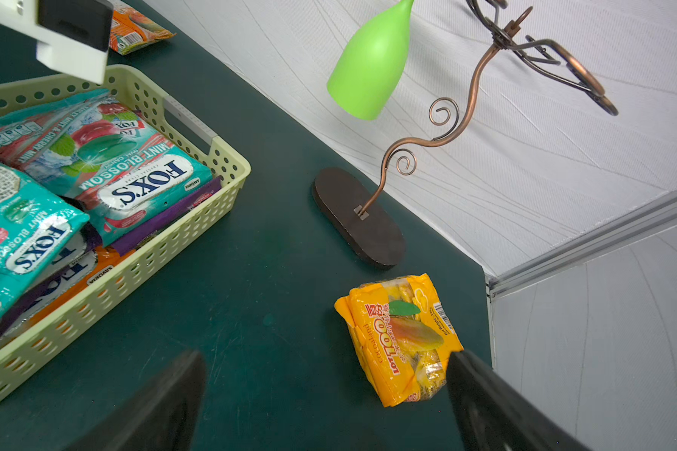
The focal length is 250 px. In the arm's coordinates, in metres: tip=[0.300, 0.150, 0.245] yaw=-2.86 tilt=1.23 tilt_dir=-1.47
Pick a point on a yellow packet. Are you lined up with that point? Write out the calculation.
Yellow packet: at (398, 337)
Going straight down, the gripper lands at: (218, 422)
Gap right in the image: about 0.207 m
Gap up in the image: about 0.093 m
Image right, in the arm's axes = (cos(yaw), sin(yaw)) = (cos(-2.86), sin(-2.86)) = (-0.961, -0.278)
Image up, in the arm's axes = (-sin(yaw), cos(yaw)) = (0.278, -0.961)
Move = gap right * image right + gap up * image up = 0.207 * (-0.961, -0.278) + 0.093 * (0.278, -0.961) = (-0.173, -0.147) m
Target = tip + move = (0.300, 0.150) + (-0.173, -0.147) = (0.127, 0.003) m
Length of the move = sqrt((-0.173)^2 + (-0.147)^2) = 0.227 m
Lined up (within 0.02 m)? 0.227 >= 0.02, so no
